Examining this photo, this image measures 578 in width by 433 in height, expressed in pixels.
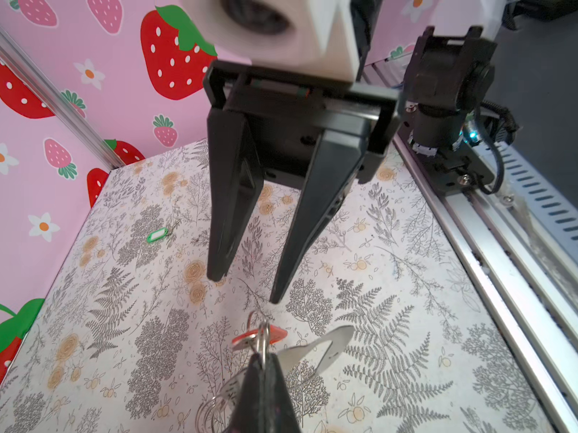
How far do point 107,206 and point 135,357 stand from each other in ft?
1.32

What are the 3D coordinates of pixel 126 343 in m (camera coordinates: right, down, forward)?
(-0.250, 0.182, 0.341)

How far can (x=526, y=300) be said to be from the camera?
0.28 m

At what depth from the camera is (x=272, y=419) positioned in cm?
6.1

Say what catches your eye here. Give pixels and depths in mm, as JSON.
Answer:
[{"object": "green key", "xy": [157, 234], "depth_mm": 463}]

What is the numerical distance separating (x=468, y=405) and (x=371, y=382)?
0.08m

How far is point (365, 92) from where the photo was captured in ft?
0.39

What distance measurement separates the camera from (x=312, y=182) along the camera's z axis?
0.368 feet

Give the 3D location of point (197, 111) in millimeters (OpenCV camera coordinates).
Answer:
(-252, -266, 646)

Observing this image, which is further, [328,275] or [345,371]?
[328,275]

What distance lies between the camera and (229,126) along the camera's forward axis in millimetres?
119

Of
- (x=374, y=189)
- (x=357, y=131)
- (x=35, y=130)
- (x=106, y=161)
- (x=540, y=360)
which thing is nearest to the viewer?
(x=357, y=131)

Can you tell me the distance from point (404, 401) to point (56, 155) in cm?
82.7

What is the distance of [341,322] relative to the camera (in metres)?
0.30

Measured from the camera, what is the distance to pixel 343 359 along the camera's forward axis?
27.4cm

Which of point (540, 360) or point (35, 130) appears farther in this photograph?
point (35, 130)

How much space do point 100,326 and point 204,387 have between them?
0.752 ft

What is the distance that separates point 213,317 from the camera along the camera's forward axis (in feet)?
1.10
